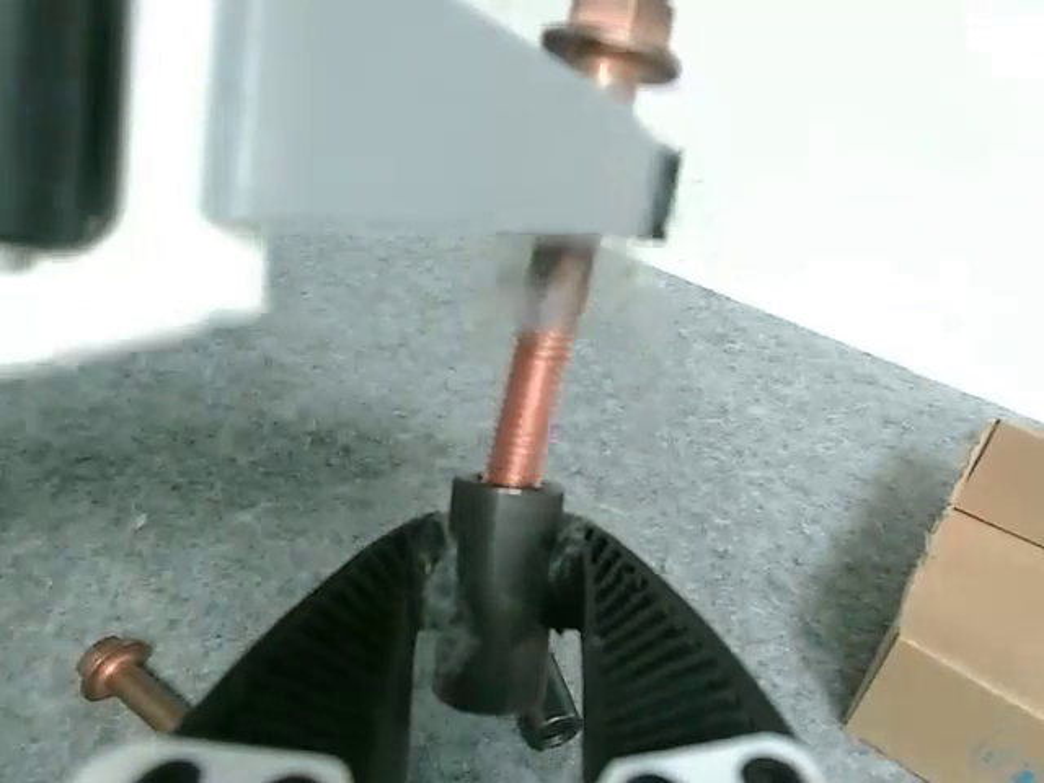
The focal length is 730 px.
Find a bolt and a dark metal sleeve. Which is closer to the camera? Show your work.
Bolt: pixel (110, 669), depth ≈ 22.1 cm
Dark metal sleeve: pixel (491, 653), depth ≈ 11.1 cm
Depths: 11.1 < 22.1
Closer: dark metal sleeve
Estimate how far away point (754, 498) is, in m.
0.334
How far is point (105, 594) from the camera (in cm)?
25.7
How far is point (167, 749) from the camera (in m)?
0.070
